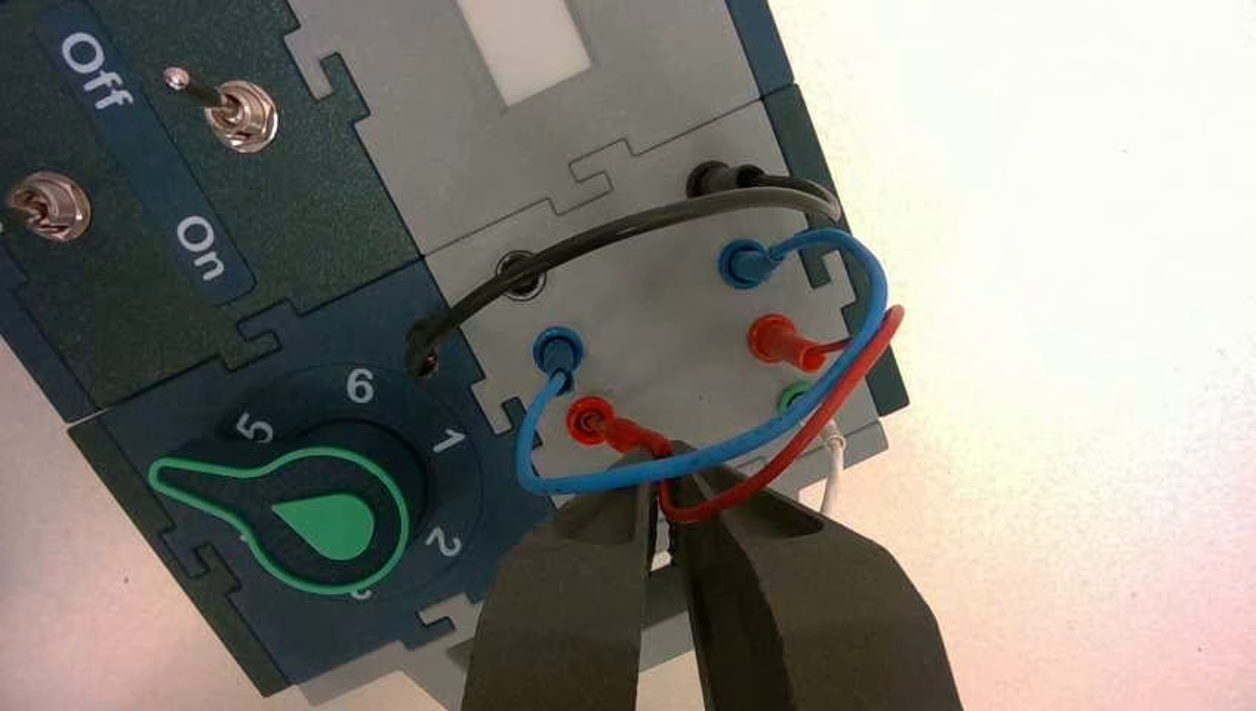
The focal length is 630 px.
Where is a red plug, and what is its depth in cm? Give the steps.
Pixel: (778, 344)
Opposite edges: (749, 329), (823, 358)
Span in pixels = √((823 − 749)² + (358 − 329)²) = 79 px
Actual span ≈ 2.2 cm
Distance = focal length × actual span / span in pixels = 630 × 2.2 / 79 = 17.5 cm
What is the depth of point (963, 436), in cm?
28.9
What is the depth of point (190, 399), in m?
0.172
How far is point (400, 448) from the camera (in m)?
0.177
